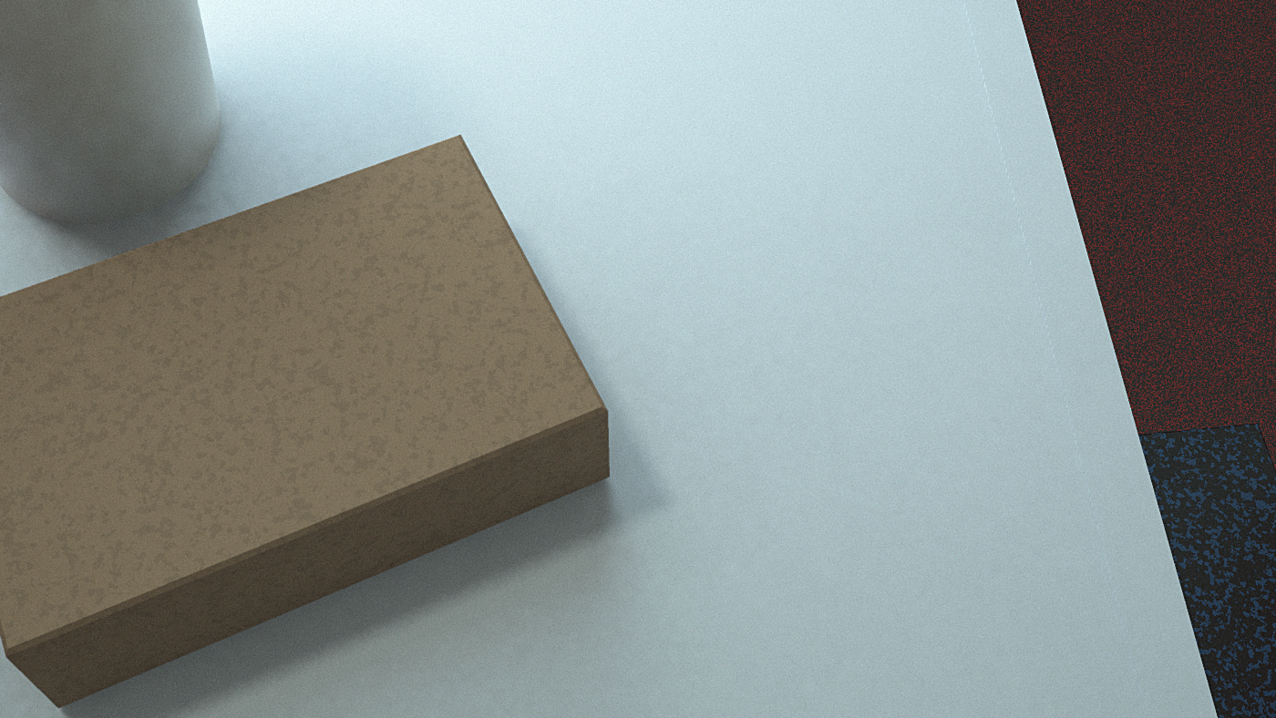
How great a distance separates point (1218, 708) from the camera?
907 millimetres

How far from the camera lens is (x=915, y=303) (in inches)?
11.32

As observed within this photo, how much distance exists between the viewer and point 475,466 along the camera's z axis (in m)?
0.241

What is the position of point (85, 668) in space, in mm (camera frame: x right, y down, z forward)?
(-89, 50, 237)

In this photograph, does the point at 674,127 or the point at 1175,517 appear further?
the point at 1175,517

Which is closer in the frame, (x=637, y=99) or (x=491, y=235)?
(x=491, y=235)

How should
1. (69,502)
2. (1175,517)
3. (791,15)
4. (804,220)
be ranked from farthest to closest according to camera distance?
1. (1175,517)
2. (791,15)
3. (804,220)
4. (69,502)

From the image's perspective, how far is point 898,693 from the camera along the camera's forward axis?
24.7 cm

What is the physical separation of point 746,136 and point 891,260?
4.2 cm

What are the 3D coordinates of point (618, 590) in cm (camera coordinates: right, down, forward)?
(-0.3, 4.0, 25.6)

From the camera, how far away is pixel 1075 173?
2.067 metres

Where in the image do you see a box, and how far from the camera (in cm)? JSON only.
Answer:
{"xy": [274, 416], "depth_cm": 24.4}

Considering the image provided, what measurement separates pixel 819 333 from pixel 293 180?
11.2cm

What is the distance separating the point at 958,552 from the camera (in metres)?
0.260

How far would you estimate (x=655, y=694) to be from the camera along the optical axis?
0.246m

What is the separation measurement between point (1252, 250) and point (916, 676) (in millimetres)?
1930

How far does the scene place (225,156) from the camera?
1.003ft

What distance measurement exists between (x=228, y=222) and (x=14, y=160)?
0.156 feet
